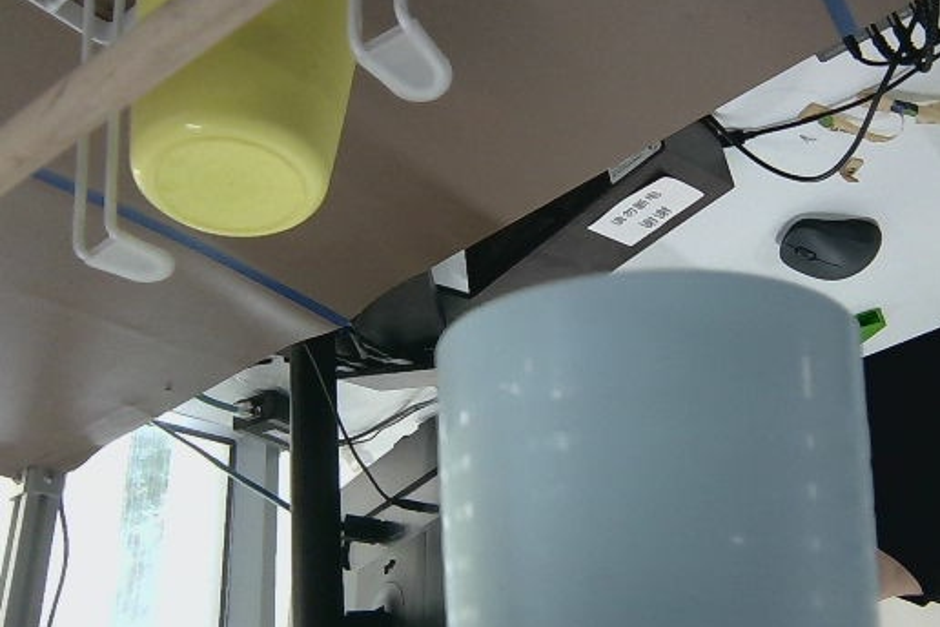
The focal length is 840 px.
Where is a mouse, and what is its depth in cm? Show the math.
Location: (824, 246)
Opposite edges: (778, 241), (876, 252)
Size in pixels = sqrt((876 - 778)^2 + (252 - 241)^2) = 99 px
True size: about 9.9 cm
Depth = focal length * true size / size in pixels = 840 * 9.9 / 99 = 84.0 cm
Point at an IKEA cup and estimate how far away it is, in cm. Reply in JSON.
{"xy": [232, 143], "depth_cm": 24.2}
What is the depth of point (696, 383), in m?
0.104
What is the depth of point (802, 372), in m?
0.112
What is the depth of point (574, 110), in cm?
48.4
